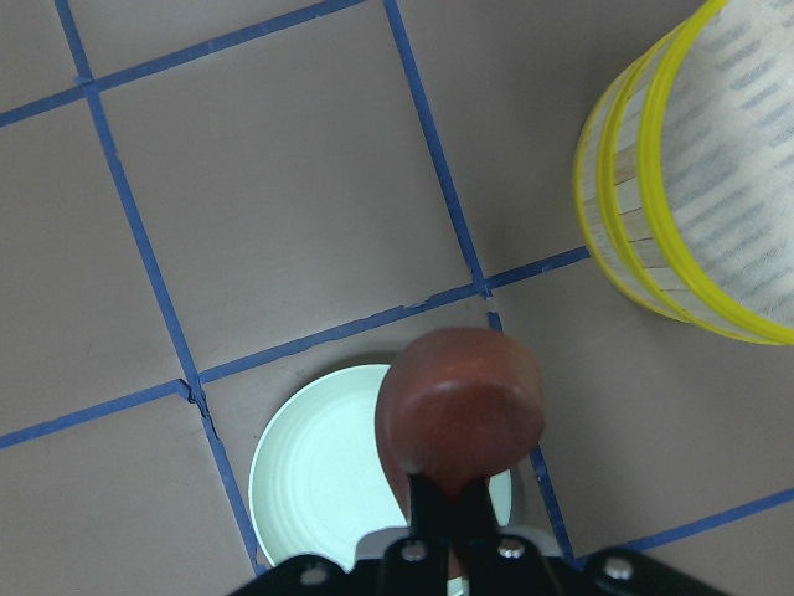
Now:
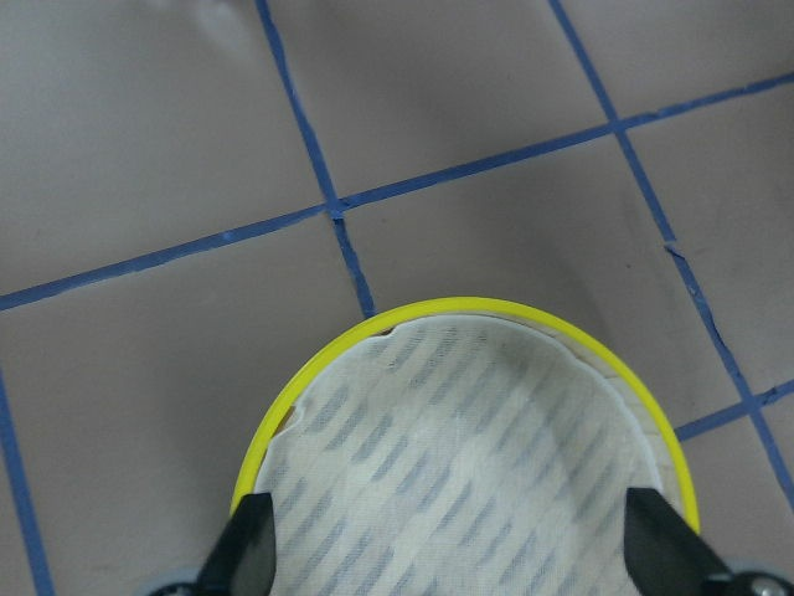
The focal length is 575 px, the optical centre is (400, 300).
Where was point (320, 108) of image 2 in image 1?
out of view
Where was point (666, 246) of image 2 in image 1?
out of view
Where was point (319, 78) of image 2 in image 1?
out of view
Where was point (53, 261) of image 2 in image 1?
out of view
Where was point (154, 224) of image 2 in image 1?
out of view
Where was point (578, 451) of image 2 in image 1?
out of view
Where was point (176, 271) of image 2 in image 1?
out of view
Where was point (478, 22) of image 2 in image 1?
out of view
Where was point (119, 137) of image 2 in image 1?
out of view
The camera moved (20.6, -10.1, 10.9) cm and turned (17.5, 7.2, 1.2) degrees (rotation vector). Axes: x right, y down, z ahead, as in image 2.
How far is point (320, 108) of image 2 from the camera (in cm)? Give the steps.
Same point in image 1: out of view, so can't triangulate
Depth by eye: about 43.7 cm
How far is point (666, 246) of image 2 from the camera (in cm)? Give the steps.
Same point in image 1: out of view, so can't triangulate
Depth by eye: about 44.4 cm
